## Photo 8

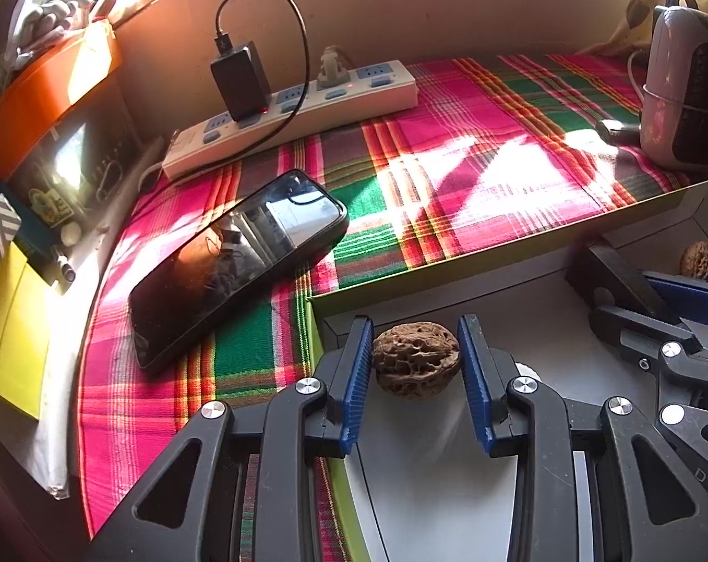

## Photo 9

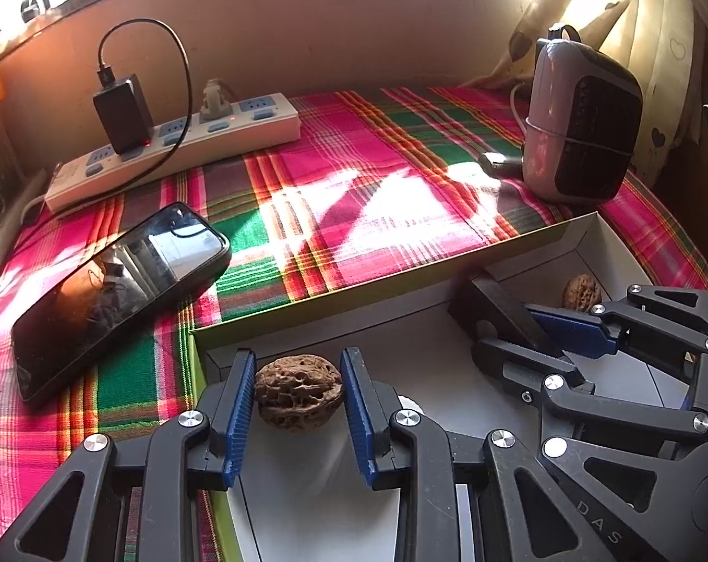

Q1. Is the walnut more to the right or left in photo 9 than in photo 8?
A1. Left.

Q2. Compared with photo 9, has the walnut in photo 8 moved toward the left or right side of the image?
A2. Right.

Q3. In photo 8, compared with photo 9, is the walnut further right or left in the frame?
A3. Right.

